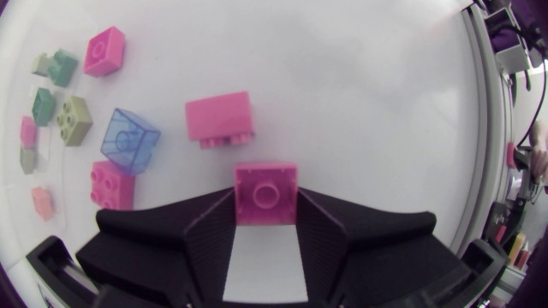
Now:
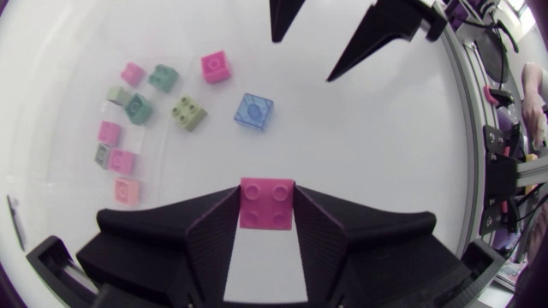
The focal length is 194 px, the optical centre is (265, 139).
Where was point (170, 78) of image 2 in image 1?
[65, 69]
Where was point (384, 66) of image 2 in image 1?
[384, 70]
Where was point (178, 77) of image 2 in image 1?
[77, 64]
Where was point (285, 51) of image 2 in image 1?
[207, 22]
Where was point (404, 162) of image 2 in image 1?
hidden
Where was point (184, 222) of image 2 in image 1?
on the gripper
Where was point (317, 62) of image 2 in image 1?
[256, 46]
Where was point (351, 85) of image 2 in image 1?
[312, 100]
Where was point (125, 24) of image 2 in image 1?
out of view
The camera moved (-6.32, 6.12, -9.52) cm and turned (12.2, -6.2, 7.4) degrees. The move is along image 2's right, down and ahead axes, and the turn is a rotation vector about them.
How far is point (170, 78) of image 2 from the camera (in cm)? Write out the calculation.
In image 1: (65, 69)
Lens distortion: too large to triangulate
Estimated depth ≈ 22.4 cm
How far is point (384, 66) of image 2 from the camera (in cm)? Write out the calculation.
In image 1: (384, 70)
Lens distortion: too large to triangulate
Estimated depth ≈ 21.6 cm
